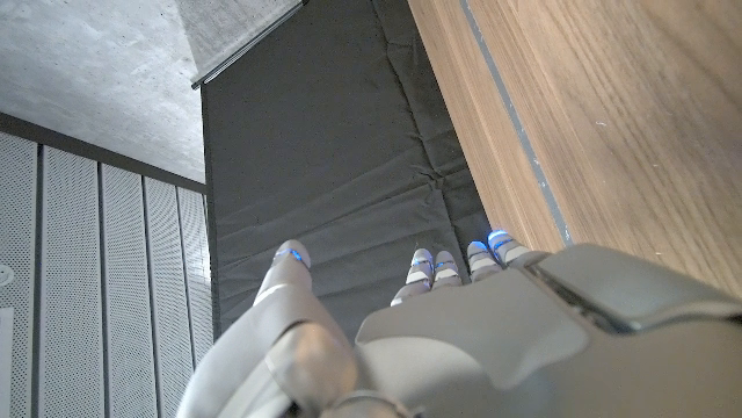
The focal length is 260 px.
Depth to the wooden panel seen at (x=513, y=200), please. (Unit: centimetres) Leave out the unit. 35.5
